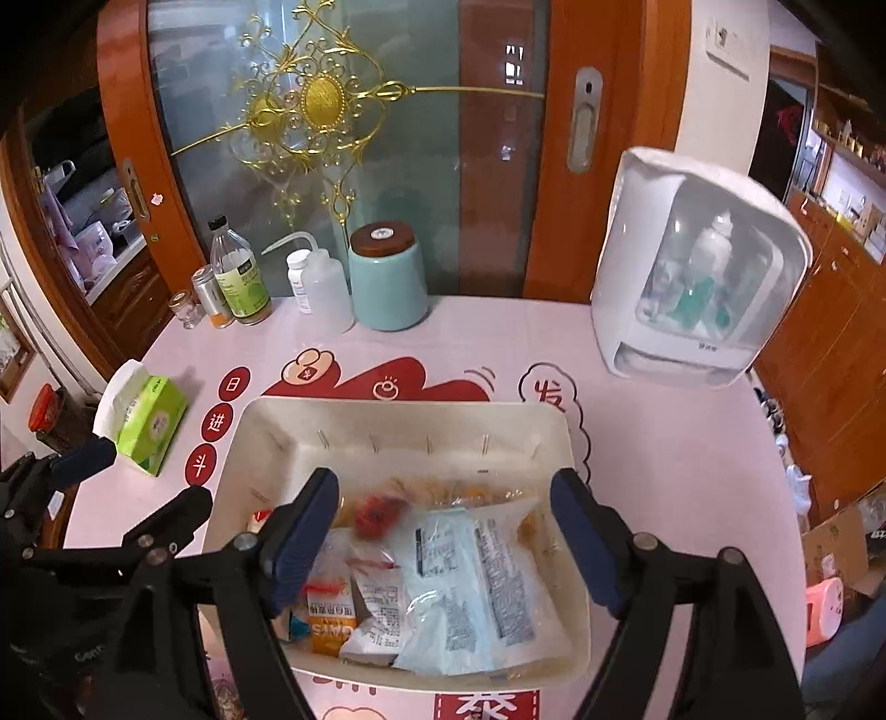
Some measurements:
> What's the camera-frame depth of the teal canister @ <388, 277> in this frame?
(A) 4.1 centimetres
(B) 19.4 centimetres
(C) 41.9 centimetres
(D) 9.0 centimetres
C
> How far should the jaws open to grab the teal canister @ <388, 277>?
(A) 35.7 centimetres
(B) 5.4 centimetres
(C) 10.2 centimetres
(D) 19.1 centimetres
C
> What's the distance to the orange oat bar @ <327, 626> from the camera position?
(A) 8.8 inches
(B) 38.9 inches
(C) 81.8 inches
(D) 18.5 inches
A
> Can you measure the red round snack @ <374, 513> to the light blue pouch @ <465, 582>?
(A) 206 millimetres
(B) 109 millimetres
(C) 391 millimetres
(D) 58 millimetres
B
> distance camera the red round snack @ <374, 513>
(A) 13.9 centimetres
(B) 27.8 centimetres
B
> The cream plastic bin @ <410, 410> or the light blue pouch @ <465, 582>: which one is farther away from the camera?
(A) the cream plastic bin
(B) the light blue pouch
A
